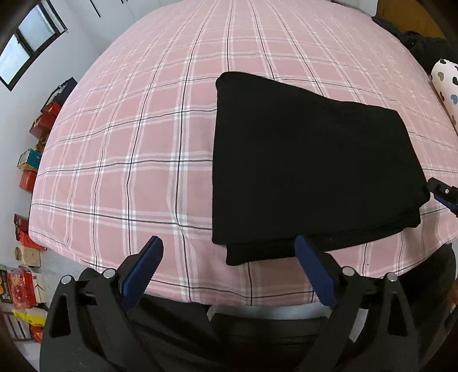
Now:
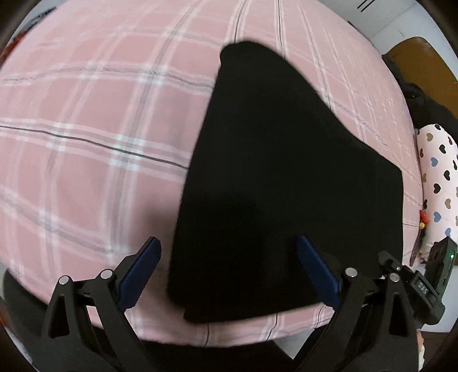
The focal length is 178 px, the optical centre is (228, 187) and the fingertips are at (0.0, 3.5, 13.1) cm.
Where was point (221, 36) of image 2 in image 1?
[219, 70]
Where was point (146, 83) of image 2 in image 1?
[179, 119]
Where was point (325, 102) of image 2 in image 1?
[312, 87]
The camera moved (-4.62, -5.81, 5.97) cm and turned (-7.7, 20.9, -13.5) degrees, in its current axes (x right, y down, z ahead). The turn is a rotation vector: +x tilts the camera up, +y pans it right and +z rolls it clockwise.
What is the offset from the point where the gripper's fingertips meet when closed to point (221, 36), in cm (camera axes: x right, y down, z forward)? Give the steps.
Same point in image 1: (219, 70)
Lens distortion: too large to triangulate
Depth by eye ~ 17.9 cm
Right of the camera ~ -0.8 cm
Down from the camera ~ -20.8 cm
From the fingertips = (right, down, depth) - fingertips = (-0.8, -20.8, 17.9) - (0.0, 3.5, 13.1) = (-0.8, -24.3, 4.8) cm
Between the fingers? no
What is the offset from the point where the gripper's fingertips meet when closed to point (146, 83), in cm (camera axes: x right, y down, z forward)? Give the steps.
Same point in image 1: (179, 119)
Lens distortion: too large to triangulate
Depth by eye ~ 13.9 cm
Right of the camera ~ -8.0 cm
Down from the camera ~ -10.2 cm
From the fingertips = (right, down, depth) - fingertips = (-8.0, -10.2, 13.9) - (0.0, 3.5, 13.1) = (-8.0, -13.7, 0.8) cm
Between the fingers? no
